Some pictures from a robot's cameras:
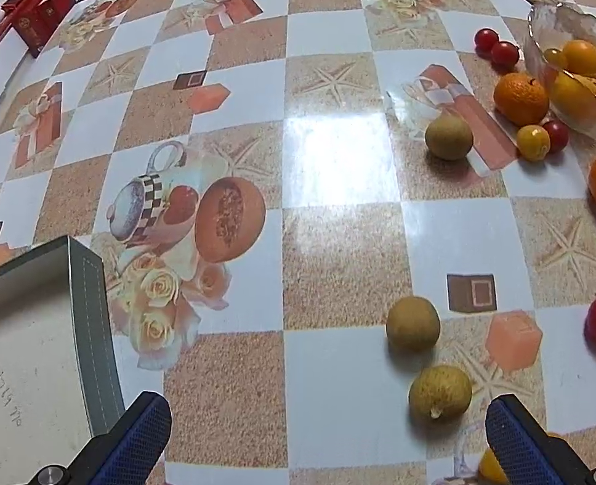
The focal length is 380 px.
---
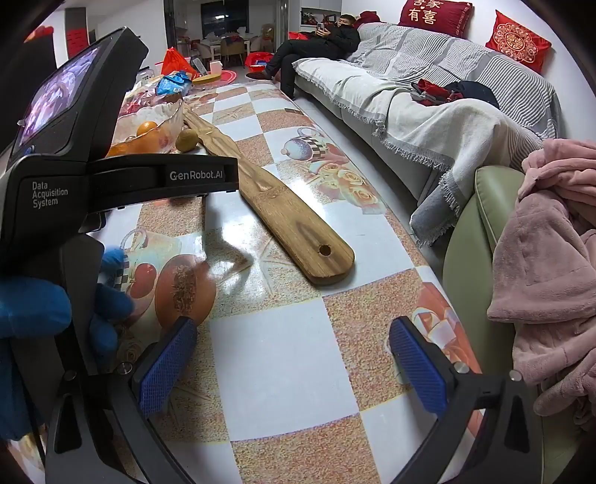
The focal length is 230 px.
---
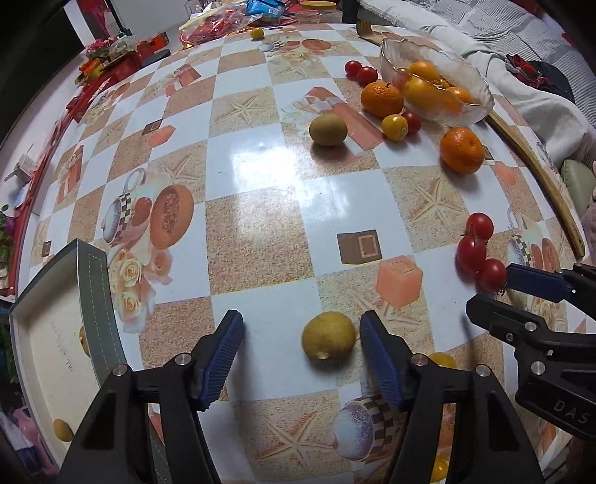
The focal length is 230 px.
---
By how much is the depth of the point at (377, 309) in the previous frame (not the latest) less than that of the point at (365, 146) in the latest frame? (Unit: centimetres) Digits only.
4

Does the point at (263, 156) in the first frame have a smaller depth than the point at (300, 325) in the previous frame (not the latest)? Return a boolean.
False

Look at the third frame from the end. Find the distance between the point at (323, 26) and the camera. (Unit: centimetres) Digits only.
27

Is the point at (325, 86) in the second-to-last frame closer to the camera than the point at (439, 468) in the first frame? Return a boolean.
False

